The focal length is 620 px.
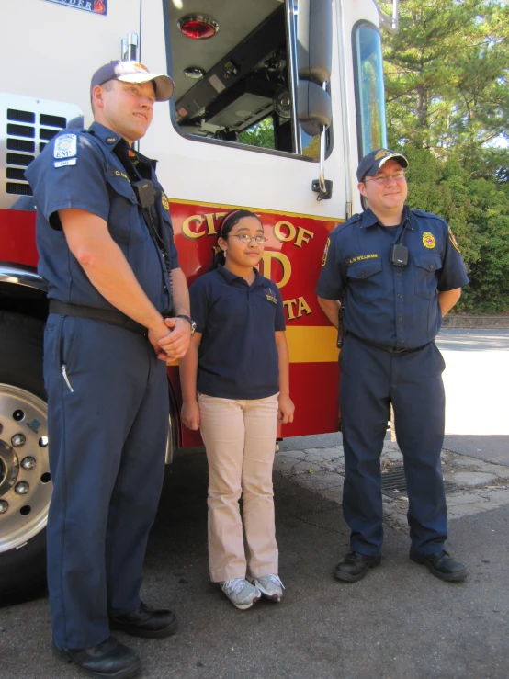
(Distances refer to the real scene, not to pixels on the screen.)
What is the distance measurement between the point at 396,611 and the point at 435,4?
79.3 feet

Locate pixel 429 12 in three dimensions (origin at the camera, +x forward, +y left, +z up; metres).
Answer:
(21.59, -6.08, 11.36)

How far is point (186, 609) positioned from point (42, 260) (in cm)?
150

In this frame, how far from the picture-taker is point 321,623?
96.3 inches

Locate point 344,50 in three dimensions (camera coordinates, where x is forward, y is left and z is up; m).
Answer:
(3.16, -0.46, 1.47)

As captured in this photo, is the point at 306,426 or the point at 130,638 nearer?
the point at 130,638

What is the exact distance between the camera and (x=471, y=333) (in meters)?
19.1

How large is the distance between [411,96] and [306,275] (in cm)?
2227

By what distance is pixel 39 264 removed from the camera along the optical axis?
2.12m

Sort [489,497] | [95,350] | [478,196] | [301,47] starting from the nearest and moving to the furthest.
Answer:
[95,350] < [301,47] < [489,497] < [478,196]

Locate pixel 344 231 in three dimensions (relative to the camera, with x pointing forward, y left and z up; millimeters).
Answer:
(2971, -428, 514)

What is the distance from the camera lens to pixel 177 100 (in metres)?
3.55

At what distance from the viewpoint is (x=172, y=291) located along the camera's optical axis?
2.34m

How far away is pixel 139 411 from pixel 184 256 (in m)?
0.84

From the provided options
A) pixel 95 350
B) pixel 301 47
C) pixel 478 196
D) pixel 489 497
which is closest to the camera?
pixel 95 350

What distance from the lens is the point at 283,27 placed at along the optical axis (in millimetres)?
3066

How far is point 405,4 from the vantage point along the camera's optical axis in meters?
22.1

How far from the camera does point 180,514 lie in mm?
3631

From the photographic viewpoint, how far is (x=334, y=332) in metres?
3.21

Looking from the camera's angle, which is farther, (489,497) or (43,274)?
(489,497)

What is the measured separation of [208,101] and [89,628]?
9.91ft

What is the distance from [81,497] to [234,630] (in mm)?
849

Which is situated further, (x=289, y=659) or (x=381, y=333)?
(x=381, y=333)
